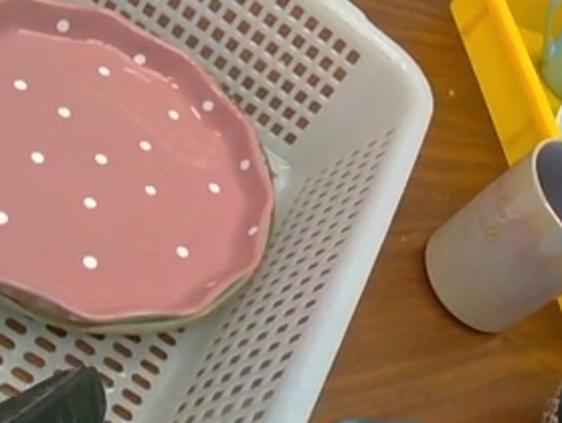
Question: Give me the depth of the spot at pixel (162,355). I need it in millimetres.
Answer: About 410 millimetres

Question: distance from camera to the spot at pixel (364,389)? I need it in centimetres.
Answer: About 45.9 centimetres

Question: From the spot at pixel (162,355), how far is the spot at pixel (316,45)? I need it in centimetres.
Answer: About 20.2 centimetres

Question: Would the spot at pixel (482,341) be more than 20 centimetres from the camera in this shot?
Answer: Yes

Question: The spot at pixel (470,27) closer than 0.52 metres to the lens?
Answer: No

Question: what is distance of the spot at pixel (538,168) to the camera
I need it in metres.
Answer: About 0.494 metres

